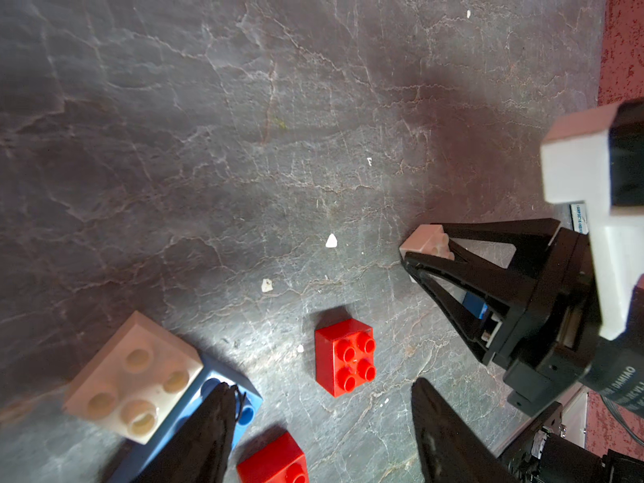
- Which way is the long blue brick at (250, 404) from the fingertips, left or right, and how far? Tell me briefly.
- 33 mm to the left.
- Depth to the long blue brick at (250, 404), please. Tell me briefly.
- 125 mm, roughly.
